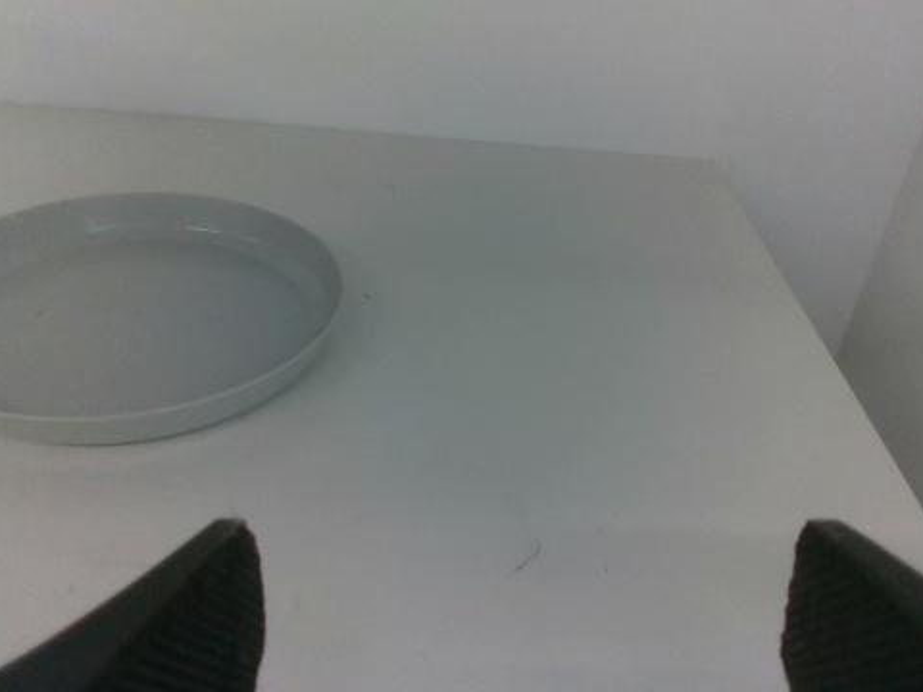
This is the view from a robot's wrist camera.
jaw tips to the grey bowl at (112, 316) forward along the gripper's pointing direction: 0.277 meters
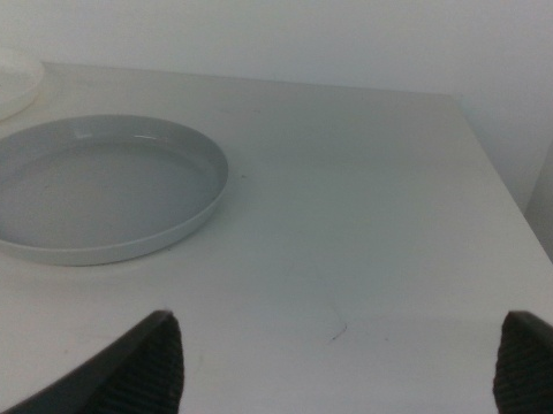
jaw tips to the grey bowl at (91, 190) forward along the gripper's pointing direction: 0.275 meters
